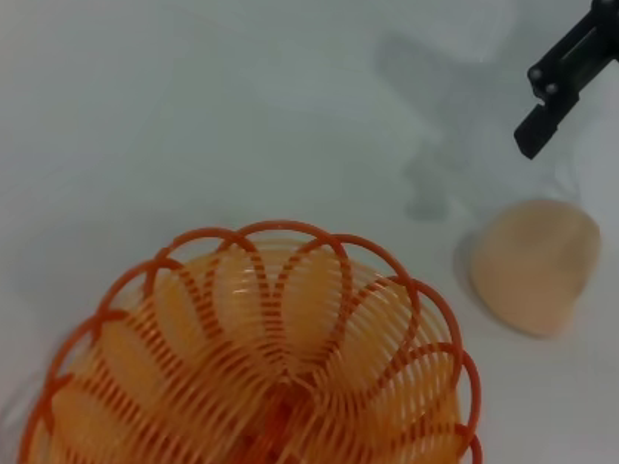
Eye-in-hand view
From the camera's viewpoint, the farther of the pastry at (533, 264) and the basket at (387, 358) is the pastry.
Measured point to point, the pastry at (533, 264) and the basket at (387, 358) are 10 cm apart.
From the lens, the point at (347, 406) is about 33 cm away.
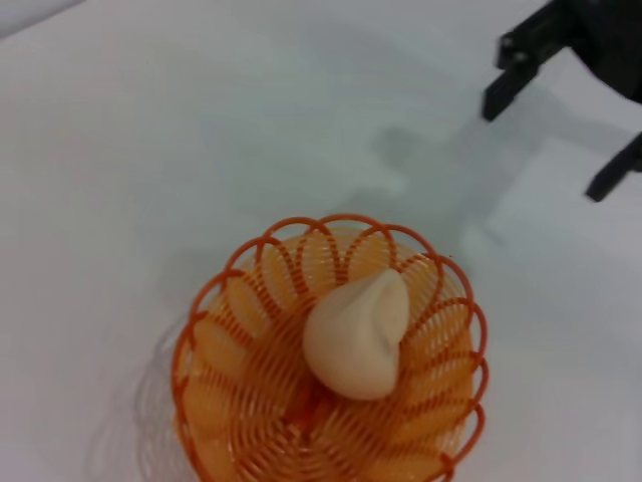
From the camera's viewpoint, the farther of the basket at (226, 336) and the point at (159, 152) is the point at (159, 152).
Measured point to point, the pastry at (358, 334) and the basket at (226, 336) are 6 cm apart.
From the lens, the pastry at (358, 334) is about 28 cm away.
